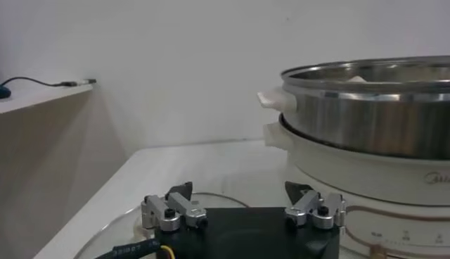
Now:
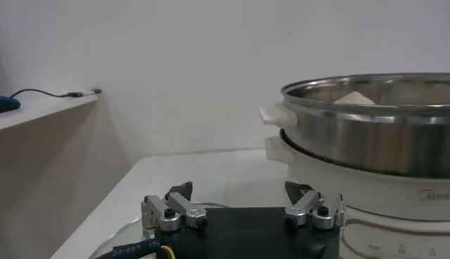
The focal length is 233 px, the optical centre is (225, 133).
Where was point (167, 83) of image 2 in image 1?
[164, 72]
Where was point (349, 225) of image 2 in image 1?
[350, 212]
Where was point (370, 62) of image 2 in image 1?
[373, 50]
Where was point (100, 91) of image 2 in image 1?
[94, 81]
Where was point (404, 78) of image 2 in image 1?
[408, 62]
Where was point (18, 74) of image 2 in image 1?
[10, 64]
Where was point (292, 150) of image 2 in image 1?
[291, 134]
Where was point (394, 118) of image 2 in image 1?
[399, 96]
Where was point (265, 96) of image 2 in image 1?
[264, 84]
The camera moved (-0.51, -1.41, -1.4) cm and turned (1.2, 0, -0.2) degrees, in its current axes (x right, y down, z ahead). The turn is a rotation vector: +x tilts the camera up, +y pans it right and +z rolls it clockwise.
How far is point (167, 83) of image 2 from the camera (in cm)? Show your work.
In image 1: (164, 72)
Lens distortion: small
Corrected for the turn = (164, 72) rotated by (-1.2, 0, 0.2) degrees = (165, 77)
Disparity in y = 77 − 83 = -6 px, too small to triangulate
Estimated depth ≈ 66.5 cm
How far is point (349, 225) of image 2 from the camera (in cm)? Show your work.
In image 1: (350, 212)
Lens distortion: small
Corrected for the turn = (350, 212) rotated by (-1.2, 0, 0.2) degrees = (351, 218)
Disparity in y = 218 − 225 = -7 px, too small to triangulate
Estimated depth ≈ 27.9 cm
